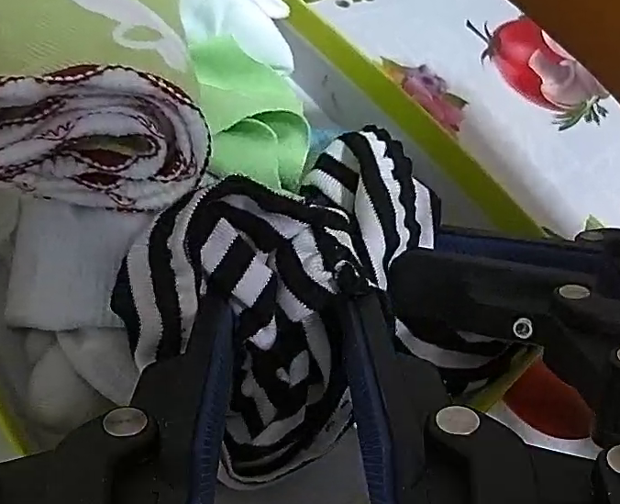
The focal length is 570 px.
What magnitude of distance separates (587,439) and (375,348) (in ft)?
0.38

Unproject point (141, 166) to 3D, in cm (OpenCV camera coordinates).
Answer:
(-3.3, -1.6, 10.6)

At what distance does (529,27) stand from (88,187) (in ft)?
0.89

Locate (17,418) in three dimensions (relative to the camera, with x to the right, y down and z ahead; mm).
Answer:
(-63, 39, 109)

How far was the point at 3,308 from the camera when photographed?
12.2 centimetres

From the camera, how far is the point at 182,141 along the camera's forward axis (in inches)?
4.10

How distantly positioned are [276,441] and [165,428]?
0.141ft

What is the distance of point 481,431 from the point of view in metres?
0.08

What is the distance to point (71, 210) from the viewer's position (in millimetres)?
111

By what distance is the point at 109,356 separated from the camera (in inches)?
4.16

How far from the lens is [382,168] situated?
0.446 feet

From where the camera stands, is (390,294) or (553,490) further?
(390,294)

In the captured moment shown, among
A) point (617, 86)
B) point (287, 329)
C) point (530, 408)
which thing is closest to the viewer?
point (287, 329)

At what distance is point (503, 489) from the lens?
68mm

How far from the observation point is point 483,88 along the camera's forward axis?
10.09 inches

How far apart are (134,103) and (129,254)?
0.103 feet

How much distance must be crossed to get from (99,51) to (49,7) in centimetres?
2.3

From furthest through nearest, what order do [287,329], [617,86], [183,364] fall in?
[617,86] > [287,329] > [183,364]

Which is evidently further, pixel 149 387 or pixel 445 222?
pixel 445 222

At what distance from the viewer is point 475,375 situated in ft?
0.47

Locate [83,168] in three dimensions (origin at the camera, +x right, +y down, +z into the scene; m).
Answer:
(-0.044, -0.015, 0.103)

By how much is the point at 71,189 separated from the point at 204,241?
0.097ft
